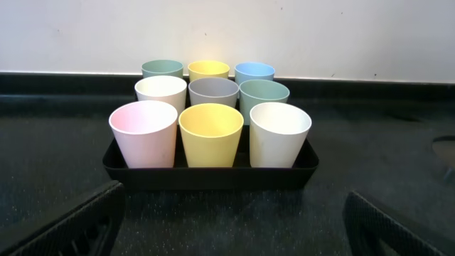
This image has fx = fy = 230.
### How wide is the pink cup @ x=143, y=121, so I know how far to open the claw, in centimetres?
6 centimetres

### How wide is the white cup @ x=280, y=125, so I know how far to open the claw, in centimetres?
7 centimetres

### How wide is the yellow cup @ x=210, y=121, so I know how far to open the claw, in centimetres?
6 centimetres

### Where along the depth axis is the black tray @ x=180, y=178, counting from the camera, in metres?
0.27 metres

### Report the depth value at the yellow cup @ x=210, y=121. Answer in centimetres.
30 centimetres

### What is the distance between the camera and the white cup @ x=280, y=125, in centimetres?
31 centimetres

